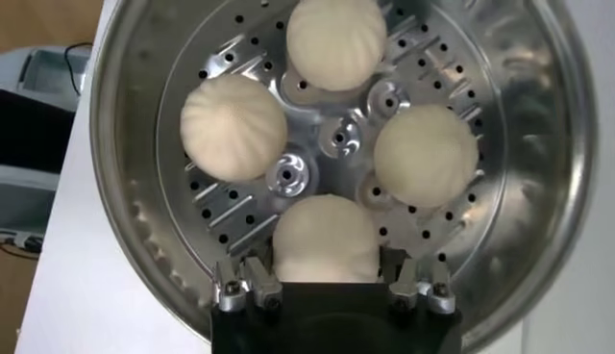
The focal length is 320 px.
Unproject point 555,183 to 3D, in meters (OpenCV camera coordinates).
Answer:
(0.154, 0.002, 0.198)

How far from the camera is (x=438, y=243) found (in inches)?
10.05

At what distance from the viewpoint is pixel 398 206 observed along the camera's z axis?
0.842ft

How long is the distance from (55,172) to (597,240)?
1.111 m

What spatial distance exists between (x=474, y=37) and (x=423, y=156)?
0.402ft

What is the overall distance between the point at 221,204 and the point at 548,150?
0.761ft

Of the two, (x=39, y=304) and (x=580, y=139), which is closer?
(x=580, y=139)

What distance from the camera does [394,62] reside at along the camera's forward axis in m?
0.264

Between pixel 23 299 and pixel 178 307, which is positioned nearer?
pixel 178 307

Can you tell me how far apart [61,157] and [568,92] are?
3.297 ft

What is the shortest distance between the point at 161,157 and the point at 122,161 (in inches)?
2.11

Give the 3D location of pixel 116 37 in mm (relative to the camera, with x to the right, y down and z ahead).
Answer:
(-111, -82, 180)

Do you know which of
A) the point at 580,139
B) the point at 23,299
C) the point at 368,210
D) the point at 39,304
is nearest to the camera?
the point at 580,139

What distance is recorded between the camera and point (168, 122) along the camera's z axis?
0.799 ft

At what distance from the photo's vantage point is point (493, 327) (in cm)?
17.9

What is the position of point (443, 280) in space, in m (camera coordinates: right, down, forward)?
(0.067, 0.050, 0.160)

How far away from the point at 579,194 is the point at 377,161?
12.6 cm

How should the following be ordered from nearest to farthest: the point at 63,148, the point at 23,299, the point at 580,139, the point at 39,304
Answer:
the point at 580,139 < the point at 39,304 < the point at 63,148 < the point at 23,299

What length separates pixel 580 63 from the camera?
0.197 meters

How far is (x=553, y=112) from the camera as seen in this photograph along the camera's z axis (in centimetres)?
20.4

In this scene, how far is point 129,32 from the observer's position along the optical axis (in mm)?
184

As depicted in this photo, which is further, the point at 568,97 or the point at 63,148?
the point at 63,148

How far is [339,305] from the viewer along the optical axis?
0.151 metres
